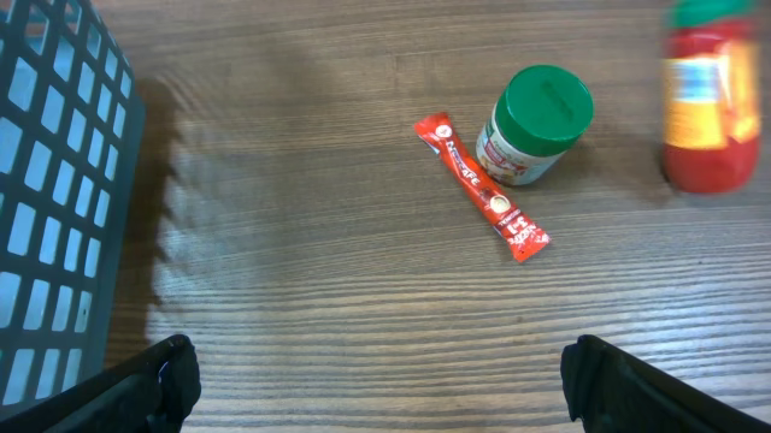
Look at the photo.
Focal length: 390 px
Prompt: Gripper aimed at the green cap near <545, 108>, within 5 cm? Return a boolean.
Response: False

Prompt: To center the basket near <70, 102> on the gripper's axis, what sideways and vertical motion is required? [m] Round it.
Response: left 0.20, up 0.03

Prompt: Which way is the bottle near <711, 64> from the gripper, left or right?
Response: right

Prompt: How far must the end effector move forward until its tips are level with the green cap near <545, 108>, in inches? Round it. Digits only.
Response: 9

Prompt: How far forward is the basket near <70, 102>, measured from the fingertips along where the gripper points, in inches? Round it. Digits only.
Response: 7

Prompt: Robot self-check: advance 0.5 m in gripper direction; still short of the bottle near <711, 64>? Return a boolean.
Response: False

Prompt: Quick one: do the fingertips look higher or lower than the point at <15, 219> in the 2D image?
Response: Lower

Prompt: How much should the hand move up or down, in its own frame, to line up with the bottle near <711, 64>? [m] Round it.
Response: up 0.05

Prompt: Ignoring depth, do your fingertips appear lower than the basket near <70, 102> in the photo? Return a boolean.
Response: True

